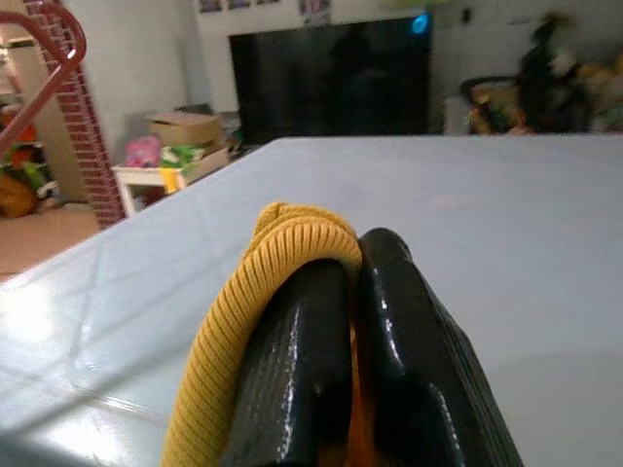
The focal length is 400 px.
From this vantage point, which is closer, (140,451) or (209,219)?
(140,451)

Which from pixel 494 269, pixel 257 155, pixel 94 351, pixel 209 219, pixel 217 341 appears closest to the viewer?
pixel 217 341

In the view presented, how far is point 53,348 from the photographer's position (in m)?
0.271

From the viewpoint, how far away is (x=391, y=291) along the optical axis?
2.64 inches

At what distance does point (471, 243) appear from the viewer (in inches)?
14.39

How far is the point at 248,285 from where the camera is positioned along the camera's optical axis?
64 mm

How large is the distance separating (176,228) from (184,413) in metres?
0.415

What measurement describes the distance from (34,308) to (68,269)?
68mm

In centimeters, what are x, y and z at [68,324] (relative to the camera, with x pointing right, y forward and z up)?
(-18.0, 29.5, -6.9)

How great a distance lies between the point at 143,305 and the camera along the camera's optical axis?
31.2 cm

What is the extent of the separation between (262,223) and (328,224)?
1.7 cm

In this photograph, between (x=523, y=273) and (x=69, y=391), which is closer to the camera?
(x=69, y=391)

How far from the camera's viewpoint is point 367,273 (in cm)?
7.5

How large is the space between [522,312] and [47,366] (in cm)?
31.4

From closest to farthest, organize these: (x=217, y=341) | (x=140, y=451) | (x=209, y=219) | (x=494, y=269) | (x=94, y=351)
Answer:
(x=217, y=341) < (x=140, y=451) < (x=94, y=351) < (x=494, y=269) < (x=209, y=219)

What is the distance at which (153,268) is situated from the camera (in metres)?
0.369

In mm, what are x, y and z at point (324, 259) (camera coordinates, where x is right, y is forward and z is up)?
(3, 73, -5)

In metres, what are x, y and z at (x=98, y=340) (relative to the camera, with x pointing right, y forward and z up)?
(-0.147, 0.275, -0.076)

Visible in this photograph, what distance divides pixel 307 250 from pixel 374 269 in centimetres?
1.4

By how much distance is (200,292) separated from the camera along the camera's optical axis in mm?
322

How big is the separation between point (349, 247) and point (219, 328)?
0.028 meters

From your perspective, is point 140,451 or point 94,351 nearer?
point 140,451

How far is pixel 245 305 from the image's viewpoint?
6.3 cm
